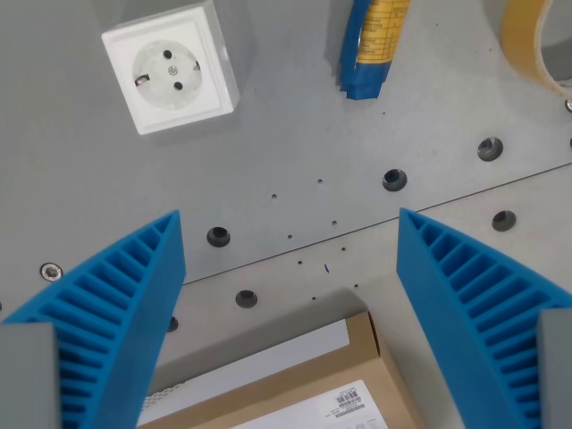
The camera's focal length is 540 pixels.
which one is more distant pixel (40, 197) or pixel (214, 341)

pixel (214, 341)

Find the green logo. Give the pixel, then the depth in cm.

Not in view

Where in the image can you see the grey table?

(295, 161)

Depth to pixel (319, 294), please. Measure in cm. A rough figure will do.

45

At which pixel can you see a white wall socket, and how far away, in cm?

(172, 68), 33 centimetres

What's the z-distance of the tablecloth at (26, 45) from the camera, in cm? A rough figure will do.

Tablecloth not visible

